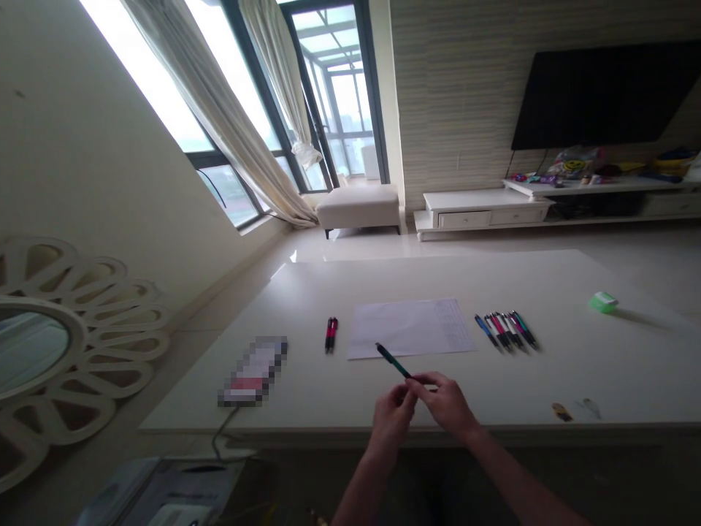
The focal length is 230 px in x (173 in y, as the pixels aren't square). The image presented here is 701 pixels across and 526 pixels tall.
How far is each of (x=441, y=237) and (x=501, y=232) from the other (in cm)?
52.8

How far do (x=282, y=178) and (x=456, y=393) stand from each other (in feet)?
7.112

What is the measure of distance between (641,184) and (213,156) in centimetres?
303.2

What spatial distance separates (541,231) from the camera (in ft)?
5.032

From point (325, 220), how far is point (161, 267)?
111.5 centimetres

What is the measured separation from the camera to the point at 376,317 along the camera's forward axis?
2.194 ft

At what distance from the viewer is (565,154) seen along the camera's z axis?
4.906 ft

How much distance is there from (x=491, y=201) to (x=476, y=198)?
0.141m

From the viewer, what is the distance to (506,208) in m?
1.504

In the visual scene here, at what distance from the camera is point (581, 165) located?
142.1 cm

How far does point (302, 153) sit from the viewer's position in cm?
246.2

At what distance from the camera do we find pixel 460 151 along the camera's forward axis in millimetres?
1711

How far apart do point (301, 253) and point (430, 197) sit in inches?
60.73

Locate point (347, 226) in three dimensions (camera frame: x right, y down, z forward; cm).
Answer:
(-2.0, -43.7, 209.2)

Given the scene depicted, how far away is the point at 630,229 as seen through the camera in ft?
4.107

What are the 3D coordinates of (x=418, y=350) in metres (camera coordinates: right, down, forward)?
(0.161, 0.274, 0.536)

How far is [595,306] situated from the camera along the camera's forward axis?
0.495 metres

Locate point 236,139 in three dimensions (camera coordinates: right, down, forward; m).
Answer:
(-0.734, -1.088, 1.690)
